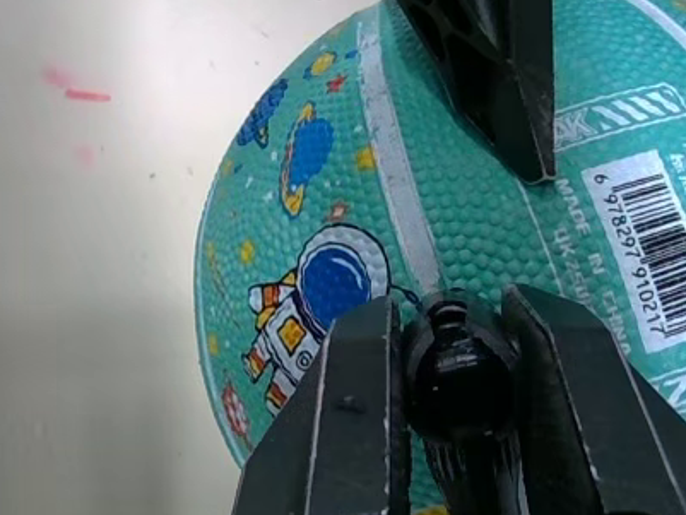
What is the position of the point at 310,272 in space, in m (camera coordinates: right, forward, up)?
(-0.005, 0.114, -0.003)

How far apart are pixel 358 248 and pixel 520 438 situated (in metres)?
0.041

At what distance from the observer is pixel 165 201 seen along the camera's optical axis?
0.212 meters

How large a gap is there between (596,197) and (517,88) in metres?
0.021

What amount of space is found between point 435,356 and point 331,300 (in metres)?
0.030

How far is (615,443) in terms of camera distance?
63 millimetres

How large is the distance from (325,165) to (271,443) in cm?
6.0

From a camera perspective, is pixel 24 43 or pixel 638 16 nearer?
pixel 638 16

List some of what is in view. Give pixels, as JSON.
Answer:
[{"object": "small black needle fitting", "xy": [459, 361]}]

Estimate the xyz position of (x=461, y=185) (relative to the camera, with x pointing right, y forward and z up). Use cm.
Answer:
(1.9, 10.5, 1.1)

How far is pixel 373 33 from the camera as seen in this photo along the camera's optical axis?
126 millimetres

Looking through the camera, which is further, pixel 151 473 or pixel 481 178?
pixel 151 473

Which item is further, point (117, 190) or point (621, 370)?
point (117, 190)

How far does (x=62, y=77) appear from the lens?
211 mm

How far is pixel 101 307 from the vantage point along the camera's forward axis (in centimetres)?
19.5

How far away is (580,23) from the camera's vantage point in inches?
4.57

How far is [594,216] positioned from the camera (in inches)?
3.92

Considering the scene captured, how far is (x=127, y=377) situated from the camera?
0.630ft
